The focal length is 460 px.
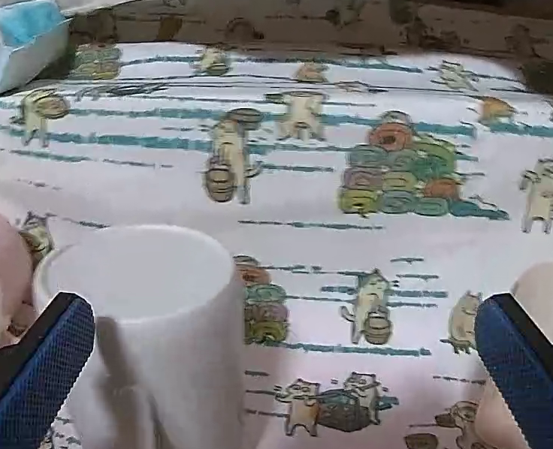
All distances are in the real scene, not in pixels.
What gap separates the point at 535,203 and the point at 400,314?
114mm

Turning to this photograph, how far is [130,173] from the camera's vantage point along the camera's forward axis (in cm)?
27.4

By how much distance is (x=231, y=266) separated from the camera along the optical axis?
0.532 ft

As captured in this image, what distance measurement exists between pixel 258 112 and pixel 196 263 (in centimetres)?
12.1

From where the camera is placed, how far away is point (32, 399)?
78 millimetres

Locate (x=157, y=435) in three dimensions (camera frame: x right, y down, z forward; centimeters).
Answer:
(-4.1, 7.4, 14.4)

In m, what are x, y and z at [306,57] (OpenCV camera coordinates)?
(0.022, -0.125, 0.330)

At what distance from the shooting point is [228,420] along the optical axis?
165 mm

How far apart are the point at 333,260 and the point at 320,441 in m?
0.116

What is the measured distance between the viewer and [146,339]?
0.131 meters

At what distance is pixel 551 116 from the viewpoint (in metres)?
0.244

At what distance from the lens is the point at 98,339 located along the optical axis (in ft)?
0.425

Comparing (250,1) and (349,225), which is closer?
(349,225)

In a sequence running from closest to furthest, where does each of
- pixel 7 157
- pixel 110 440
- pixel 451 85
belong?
1. pixel 110 440
2. pixel 7 157
3. pixel 451 85

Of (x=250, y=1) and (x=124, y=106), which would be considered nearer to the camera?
(x=124, y=106)

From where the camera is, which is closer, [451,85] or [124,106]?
[124,106]

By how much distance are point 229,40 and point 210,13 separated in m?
0.032

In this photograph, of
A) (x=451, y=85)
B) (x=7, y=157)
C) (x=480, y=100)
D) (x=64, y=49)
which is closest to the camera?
(x=480, y=100)

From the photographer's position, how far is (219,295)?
0.481 feet

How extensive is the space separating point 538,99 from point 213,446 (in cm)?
28.0

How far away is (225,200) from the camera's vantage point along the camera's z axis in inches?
10.85

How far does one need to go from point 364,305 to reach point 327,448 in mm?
109

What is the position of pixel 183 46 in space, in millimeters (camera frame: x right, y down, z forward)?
(-76, -141, 345)
